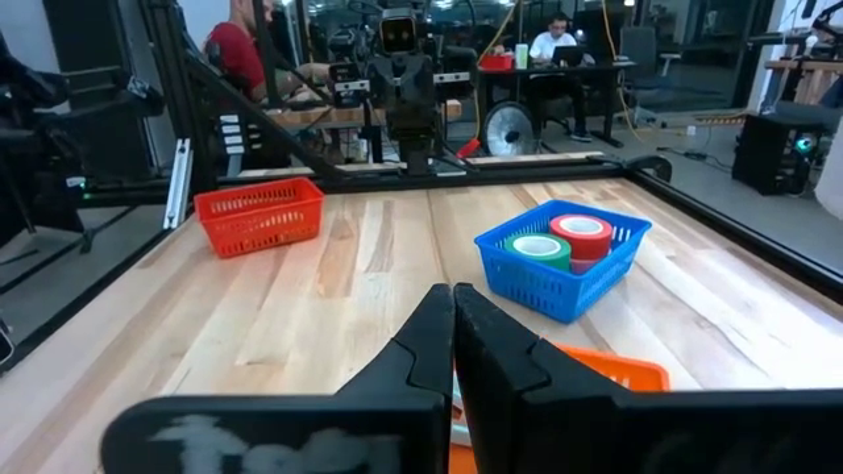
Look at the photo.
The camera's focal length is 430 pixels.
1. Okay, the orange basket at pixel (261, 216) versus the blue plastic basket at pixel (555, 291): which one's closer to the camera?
blue plastic basket
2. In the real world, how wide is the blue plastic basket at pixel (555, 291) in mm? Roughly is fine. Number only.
126
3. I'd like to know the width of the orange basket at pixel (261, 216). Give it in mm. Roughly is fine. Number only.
140
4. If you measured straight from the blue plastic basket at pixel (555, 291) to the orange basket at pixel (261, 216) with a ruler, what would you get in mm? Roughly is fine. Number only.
355
